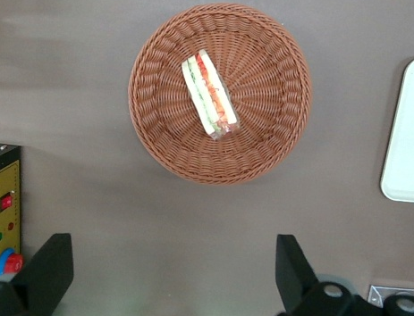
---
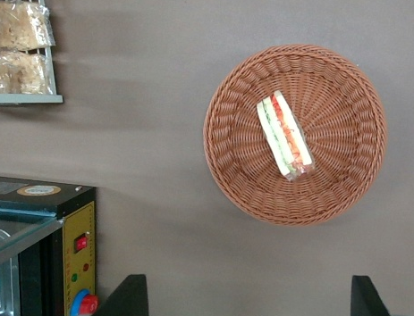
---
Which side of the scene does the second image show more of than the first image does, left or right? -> left
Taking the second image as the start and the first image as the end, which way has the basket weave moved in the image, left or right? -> left
